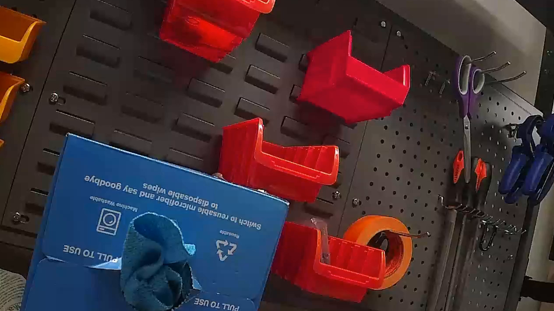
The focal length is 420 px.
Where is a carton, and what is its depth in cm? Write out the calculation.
Location: (171, 183)
Endpoints: (36, 240), (259, 307)
Size in the image = sqrt((259 - 36)**2 + (307 - 240)**2) = 233 px
Real size ~ 18.2 cm
Distance = focal length * real size / size in the image = 420 * 18.2 / 233 = 32.8 cm
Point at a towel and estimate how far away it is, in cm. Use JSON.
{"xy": [154, 268], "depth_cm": 30.3}
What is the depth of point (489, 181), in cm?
79.4
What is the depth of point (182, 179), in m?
0.327
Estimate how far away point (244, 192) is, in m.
0.350
